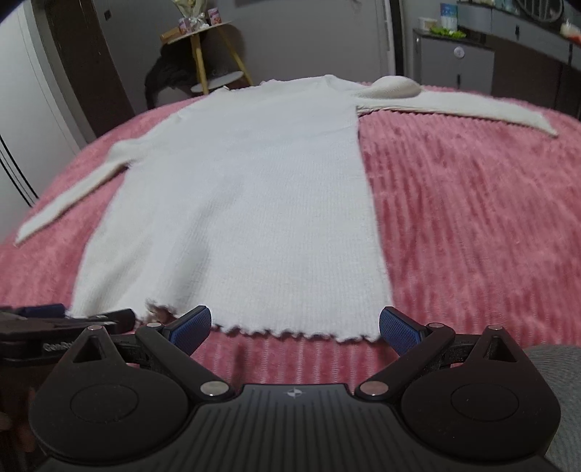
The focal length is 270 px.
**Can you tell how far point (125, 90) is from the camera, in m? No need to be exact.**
Approximately 2.07 m.

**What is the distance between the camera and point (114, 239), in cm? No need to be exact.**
The camera is 29 cm from point (114, 239).

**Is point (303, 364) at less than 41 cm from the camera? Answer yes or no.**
yes

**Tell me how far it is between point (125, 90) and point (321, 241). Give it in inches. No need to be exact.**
About 119 in, straight-line.

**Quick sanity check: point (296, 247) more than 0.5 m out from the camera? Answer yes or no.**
no

